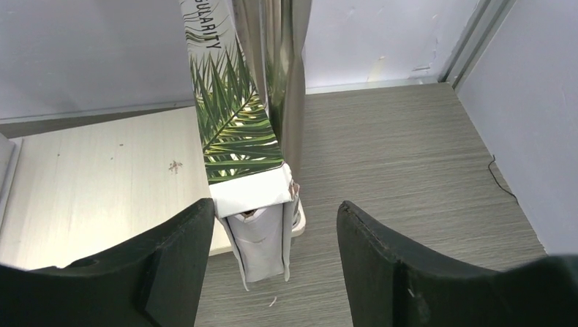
Which object has the greater depth, the spot at (x=497, y=227) or the spot at (x=12, y=242)?
(1) the spot at (x=12, y=242) (2) the spot at (x=497, y=227)
(2) the spot at (x=497, y=227)

Let me know the depth of the spot at (x=77, y=141).
(1) 380 millimetres (2) 683 millimetres
(1) 380 millimetres

what is distance between the spot at (x=12, y=242) and the spot at (x=303, y=224)
(1) 438 millimetres (2) 299 millimetres (3) 642 millimetres
(2) 299 millimetres

the spot at (x=458, y=4) or the spot at (x=303, y=224) nearer to camera
(1) the spot at (x=458, y=4) (2) the spot at (x=303, y=224)
(2) the spot at (x=303, y=224)

I'd like to know the distance between the spot at (x=497, y=227) and the spot at (x=77, y=141).
(1) 246 millimetres (2) 1147 millimetres (3) 531 millimetres (4) 2475 millimetres
(3) 531 millimetres

I want to know how far the spot at (x=420, y=131) is from the camera.
(1) 479 millimetres (2) 236 millimetres
(1) 479 millimetres

